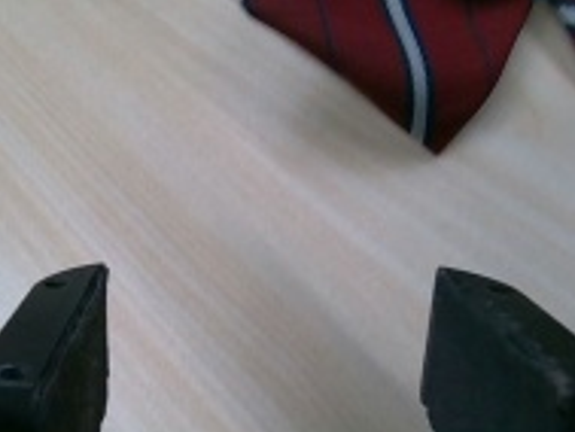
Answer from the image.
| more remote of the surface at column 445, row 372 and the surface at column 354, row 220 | The surface at column 354, row 220. |
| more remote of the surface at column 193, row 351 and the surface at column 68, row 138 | The surface at column 68, row 138. |
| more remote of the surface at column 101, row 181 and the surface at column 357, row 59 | The surface at column 101, row 181. |
